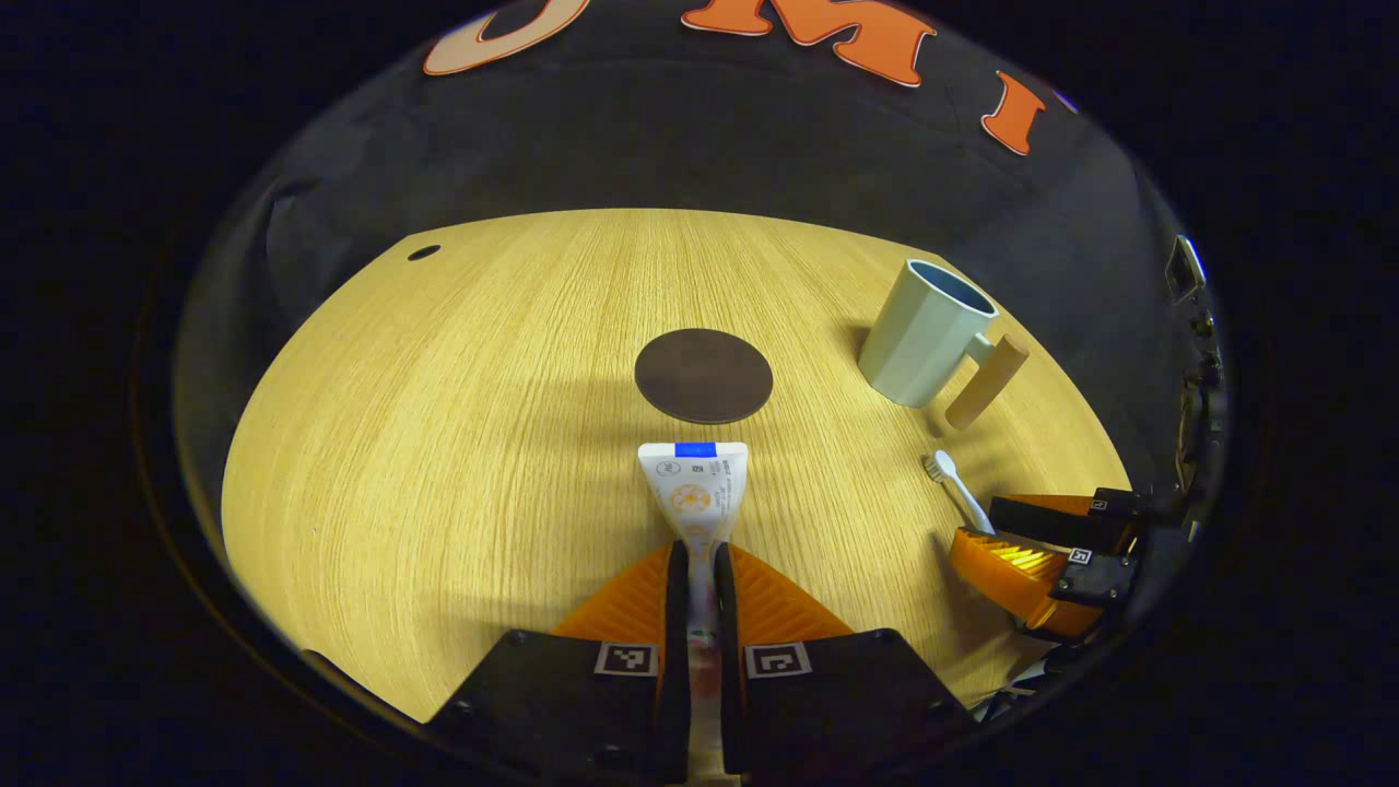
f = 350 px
> More than 0.2 meters wide: is that true of the coaster?
No
> From the toothpaste at pixel (x=696, y=489), how far is the coaster at pixel (x=703, y=375) (m)? Just the number.
0.109
> please estimate depth for the coaster
Measure in m. Just the number.
0.221
